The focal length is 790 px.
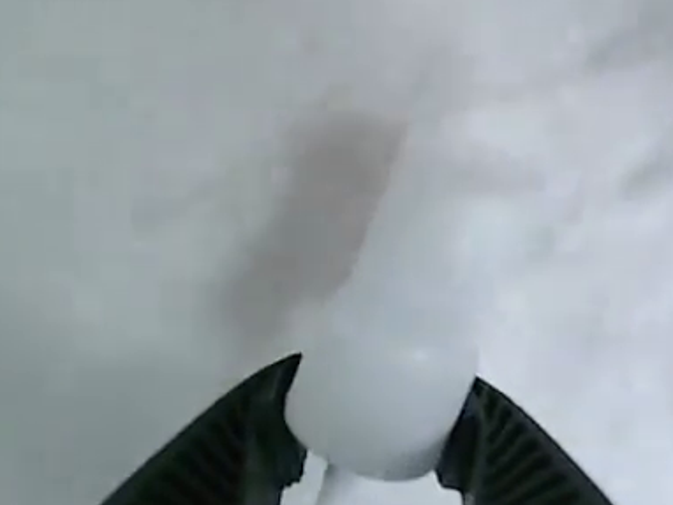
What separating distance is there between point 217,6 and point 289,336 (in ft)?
0.180

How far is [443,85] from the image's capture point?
12.3 centimetres

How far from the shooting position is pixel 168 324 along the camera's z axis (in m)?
0.143

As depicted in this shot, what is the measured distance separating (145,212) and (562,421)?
0.083m

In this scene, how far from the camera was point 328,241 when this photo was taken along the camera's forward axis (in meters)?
0.133

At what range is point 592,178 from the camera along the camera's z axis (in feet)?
0.412

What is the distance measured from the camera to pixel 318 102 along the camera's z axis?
124 millimetres

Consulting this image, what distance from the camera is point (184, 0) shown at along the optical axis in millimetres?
122

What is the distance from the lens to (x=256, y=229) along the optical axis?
0.133 meters

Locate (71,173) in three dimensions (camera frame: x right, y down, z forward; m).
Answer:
(-0.043, -0.013, 0.135)

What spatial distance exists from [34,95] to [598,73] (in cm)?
8.7

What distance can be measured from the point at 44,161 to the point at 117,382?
4.2 cm

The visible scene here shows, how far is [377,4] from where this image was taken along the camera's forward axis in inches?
4.68

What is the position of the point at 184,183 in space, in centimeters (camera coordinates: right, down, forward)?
(-2.5, -1.1, 13.2)

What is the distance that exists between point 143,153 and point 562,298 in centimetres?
7.3

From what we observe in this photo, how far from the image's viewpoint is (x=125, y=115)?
13.0 cm

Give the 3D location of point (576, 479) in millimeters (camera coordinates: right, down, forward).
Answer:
(32, 30, 102)

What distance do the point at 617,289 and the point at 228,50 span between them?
7.4 cm
